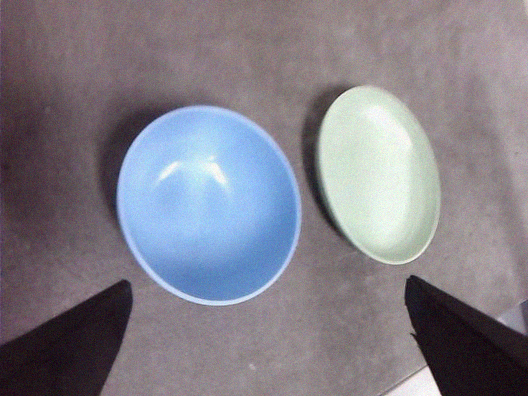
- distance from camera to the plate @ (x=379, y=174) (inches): 17.3
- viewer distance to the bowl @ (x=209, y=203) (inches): 12.1
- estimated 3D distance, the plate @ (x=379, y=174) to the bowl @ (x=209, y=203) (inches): 8.8
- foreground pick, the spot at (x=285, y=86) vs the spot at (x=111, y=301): spot at (x=111, y=301)
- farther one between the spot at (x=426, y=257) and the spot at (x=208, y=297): spot at (x=426, y=257)
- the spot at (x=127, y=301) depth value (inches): 4.7
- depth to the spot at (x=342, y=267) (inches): 15.2
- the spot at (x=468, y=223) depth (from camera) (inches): 21.6
